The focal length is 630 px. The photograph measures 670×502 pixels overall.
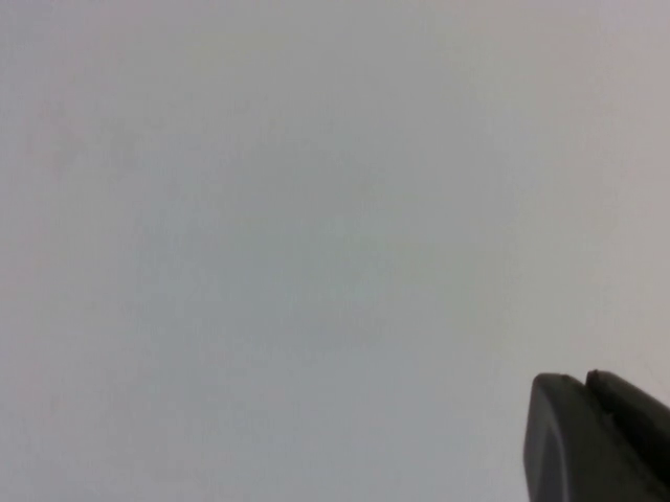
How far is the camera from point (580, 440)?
0.088 meters

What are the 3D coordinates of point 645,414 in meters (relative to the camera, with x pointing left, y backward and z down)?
(-0.046, -0.096, 0.024)

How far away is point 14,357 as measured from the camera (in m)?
0.431

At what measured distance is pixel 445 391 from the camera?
1.449 ft

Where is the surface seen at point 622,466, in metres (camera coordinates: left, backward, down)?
(-0.036, -0.082, 0.027)

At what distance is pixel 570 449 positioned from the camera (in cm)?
8.7

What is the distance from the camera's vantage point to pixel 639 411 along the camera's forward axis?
3.81 inches

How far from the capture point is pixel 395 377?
1.441 feet

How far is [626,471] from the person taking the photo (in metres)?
0.080

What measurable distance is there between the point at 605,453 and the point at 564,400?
16 millimetres

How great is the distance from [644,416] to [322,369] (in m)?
0.350

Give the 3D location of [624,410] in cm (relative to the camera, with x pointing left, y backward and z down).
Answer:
(-4.4, -9.8, 2.3)

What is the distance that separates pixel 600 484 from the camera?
77mm

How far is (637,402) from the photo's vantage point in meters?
0.101
